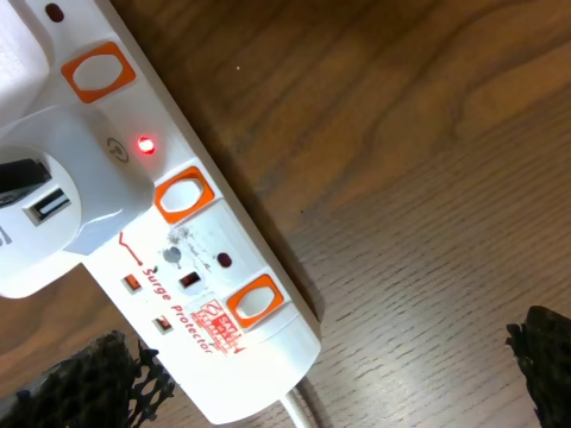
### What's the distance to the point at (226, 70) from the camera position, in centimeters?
In camera coordinates, the point at (226, 70) has a depth of 16.2 cm.

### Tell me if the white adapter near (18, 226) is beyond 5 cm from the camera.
yes

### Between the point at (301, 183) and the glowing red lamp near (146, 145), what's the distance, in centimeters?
In the real scene, the point at (301, 183) and the glowing red lamp near (146, 145) are separated by 6.5 cm, point to point.

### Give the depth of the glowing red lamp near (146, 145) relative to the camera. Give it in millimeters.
Relative to the camera, the glowing red lamp near (146, 145) sits at a depth of 149 mm.

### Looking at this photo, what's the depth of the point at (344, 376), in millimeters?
The point at (344, 376) has a depth from the camera of 197 mm.

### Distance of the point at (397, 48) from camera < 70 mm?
no

